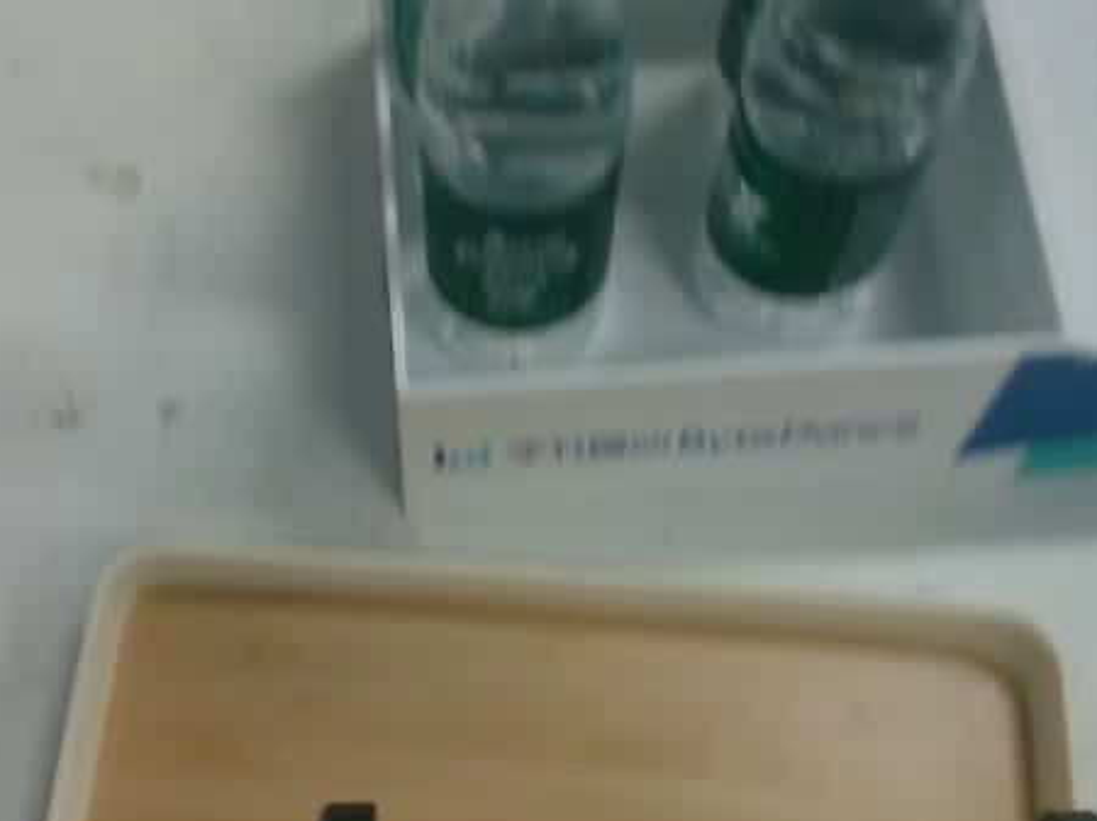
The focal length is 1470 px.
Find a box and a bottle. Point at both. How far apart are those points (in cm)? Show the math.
Box: pixel (1029, 388), depth: about 44.1 cm
Bottle: pixel (852, 84), depth: about 39.7 cm
Offset across the image: about 10.0 cm
Depth offset = 44.1 - 39.7 = 4.4 cm
Total distance = sqrt(offset across the image^2 + depth offset^2) = sqrt(10.0^2 + 4.4^2) = 10.9 cm
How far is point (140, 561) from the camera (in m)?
0.476
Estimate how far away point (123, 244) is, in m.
0.535
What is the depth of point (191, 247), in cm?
53.5
